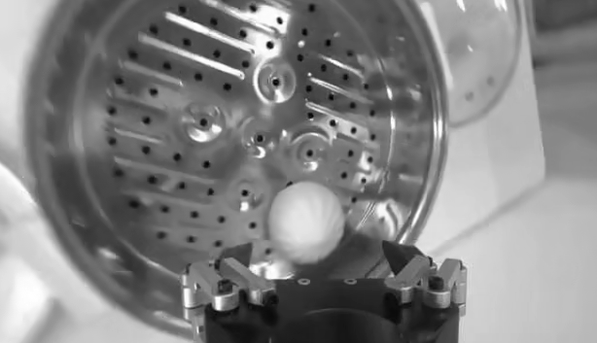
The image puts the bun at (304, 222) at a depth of 26.7 cm.
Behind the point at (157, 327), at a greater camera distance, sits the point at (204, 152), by 6.2 cm.
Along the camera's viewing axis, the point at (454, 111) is 53.9 cm out.
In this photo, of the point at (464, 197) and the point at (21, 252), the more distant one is the point at (464, 197).
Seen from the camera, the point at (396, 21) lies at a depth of 26.2 cm.
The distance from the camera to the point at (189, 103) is 26.4 cm.
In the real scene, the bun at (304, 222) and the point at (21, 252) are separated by 19.3 cm, point to point.
